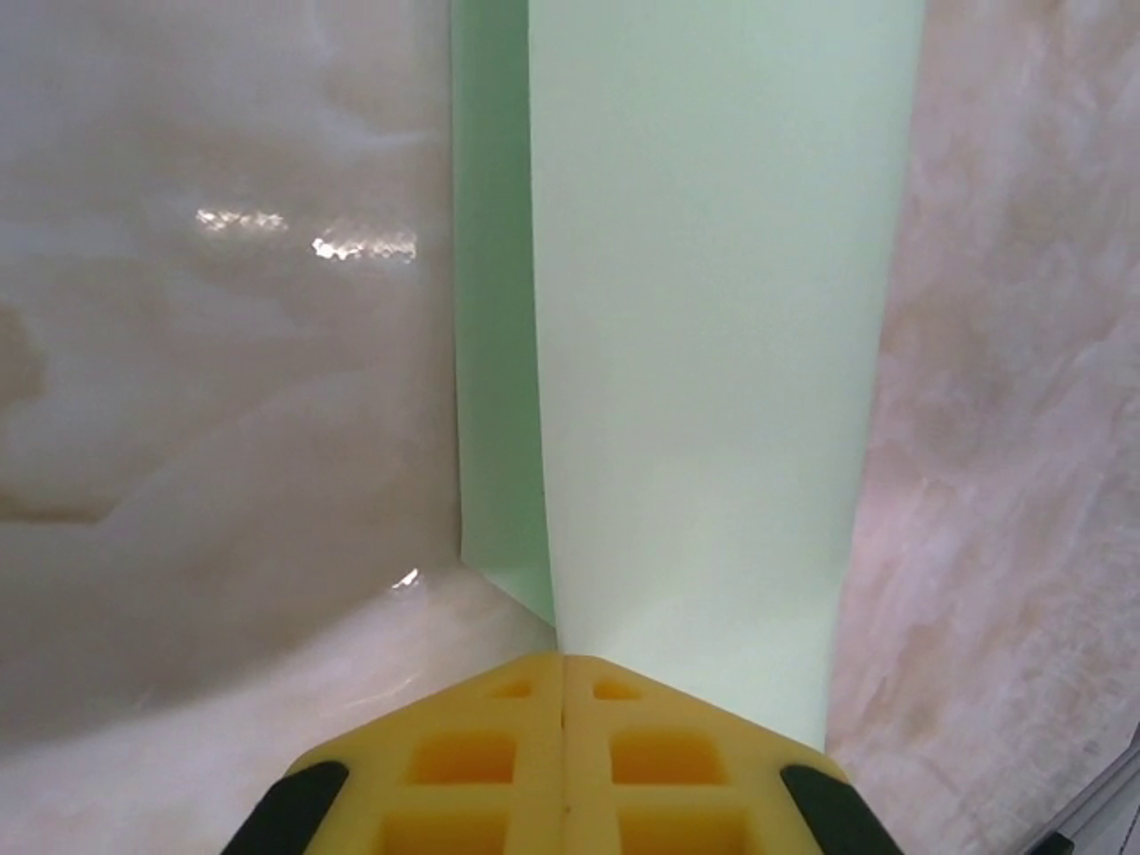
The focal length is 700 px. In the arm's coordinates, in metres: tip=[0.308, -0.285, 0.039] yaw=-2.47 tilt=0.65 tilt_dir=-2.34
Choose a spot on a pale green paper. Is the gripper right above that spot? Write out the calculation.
Pale green paper: pixel (718, 143)
Going straight down, the gripper lands at: (472, 603)
Offset right in the picture ≈ 0.046 m
Offset up in the picture ≈ 0.069 m
Picture right, in the arm's axes = (cos(yaw), sin(yaw)) = (cos(-2.47), sin(-2.47)) = (-0.783, -0.622)
Picture up, in the arm's axes = (-sin(yaw), cos(yaw)) = (0.622, -0.783)
Move = offset right × picture right + offset up × picture up = 0.046 × (-0.783, -0.622) + 0.069 × (0.622, -0.783) = (0.007, -0.083) m
Goal = tip + move = (0.308, -0.285) + (0.007, -0.083) = (0.315, -0.368) m
Distance to move = √(0.007² + (-0.083)²) = 0.083 m
Lined up (within 0.02 m)? 0.083 ≥ 0.02, so no
